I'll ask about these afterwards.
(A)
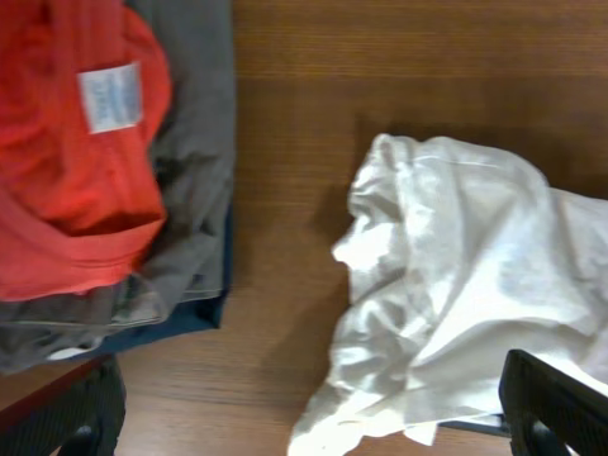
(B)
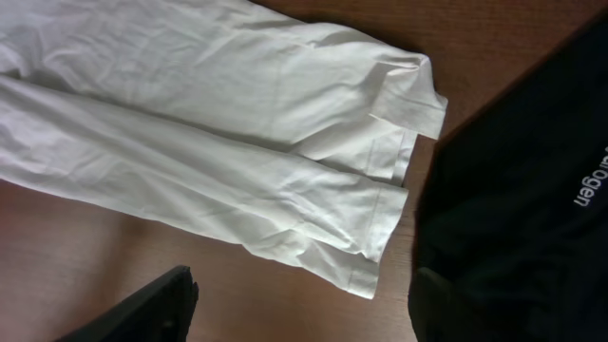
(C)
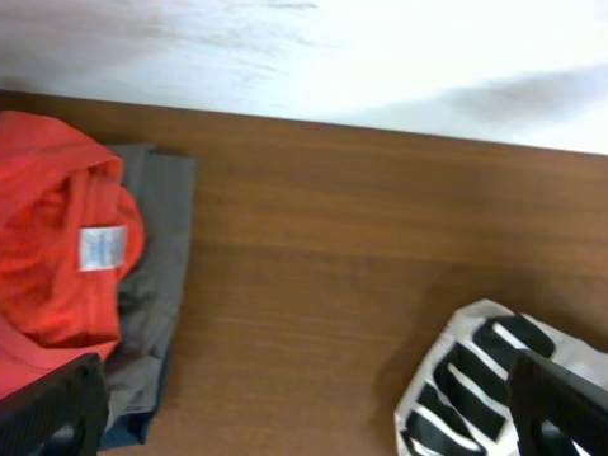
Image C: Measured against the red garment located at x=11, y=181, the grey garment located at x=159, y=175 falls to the right in the image.
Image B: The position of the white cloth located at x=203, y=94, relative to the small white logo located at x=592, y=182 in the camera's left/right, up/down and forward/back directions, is 34.0 cm left, 8.7 cm up and 6.5 cm forward.
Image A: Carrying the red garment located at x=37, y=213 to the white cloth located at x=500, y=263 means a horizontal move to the right in the frame.
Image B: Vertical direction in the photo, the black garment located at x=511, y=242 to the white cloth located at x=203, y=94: up.
